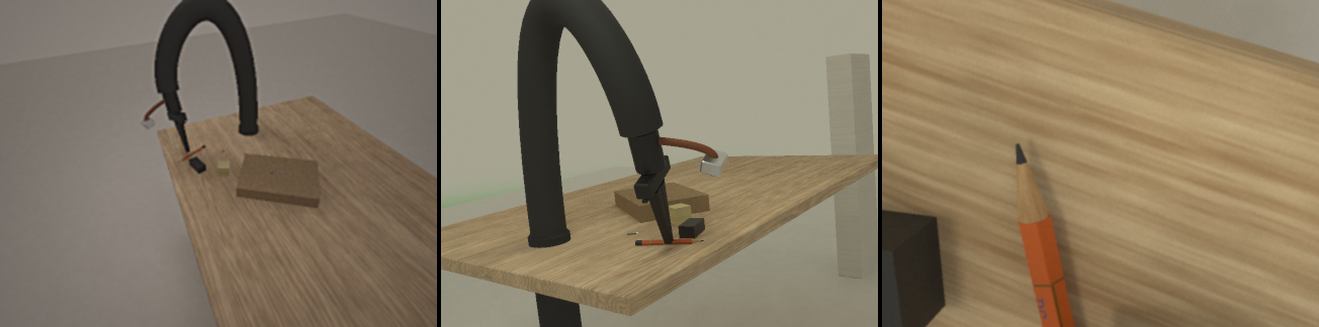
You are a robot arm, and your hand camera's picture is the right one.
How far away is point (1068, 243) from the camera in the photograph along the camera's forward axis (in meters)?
0.178

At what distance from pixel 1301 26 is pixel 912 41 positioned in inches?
25.82

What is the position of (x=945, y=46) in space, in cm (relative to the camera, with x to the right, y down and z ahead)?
(-4.5, -3.4, 16.7)

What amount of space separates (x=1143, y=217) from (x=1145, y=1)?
0.649 meters

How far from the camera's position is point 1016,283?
0.188 m

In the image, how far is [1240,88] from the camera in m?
0.150

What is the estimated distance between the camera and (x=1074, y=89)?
16.1 cm

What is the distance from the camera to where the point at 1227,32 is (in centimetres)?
75.9

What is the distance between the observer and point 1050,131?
0.549 feet

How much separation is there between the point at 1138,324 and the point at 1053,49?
0.087 m

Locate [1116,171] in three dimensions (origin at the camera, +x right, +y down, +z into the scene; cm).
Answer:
(0.4, 0.2, 16.6)

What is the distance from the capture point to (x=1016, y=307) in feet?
0.627

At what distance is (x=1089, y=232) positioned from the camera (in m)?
0.175

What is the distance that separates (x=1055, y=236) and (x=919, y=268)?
4.4cm

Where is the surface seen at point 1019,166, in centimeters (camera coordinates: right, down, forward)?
(-2.3, 0.1, 16.5)

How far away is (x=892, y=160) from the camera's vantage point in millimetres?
185
